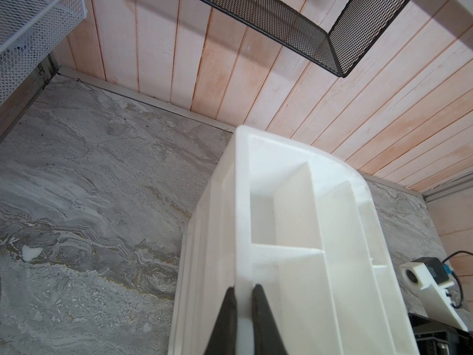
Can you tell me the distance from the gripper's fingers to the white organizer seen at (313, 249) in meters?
0.076

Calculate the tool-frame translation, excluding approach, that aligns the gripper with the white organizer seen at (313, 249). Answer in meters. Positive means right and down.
(0.052, 0.023)

